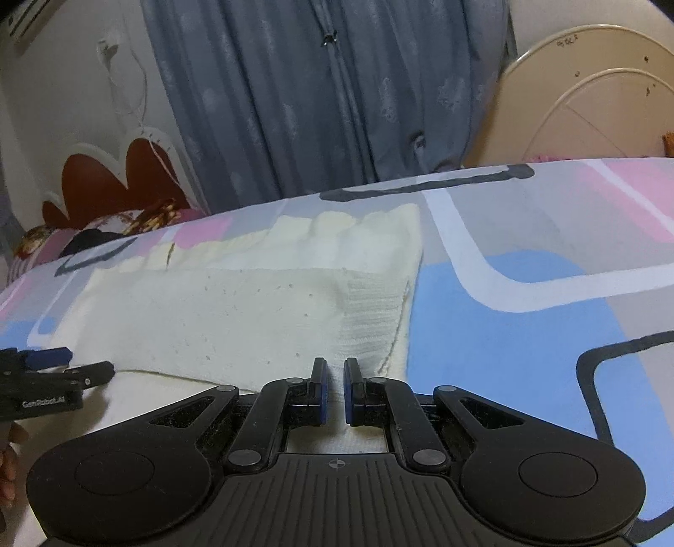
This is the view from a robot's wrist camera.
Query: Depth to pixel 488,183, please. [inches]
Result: 11.2
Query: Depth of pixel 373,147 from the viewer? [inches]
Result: 39.5
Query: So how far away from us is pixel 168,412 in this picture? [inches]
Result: 2.8
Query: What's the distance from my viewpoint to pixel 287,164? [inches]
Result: 43.6
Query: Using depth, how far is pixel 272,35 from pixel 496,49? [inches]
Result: 30.1
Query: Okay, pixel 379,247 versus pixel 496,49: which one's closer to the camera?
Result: pixel 379,247
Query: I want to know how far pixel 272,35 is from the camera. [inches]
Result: 32.0
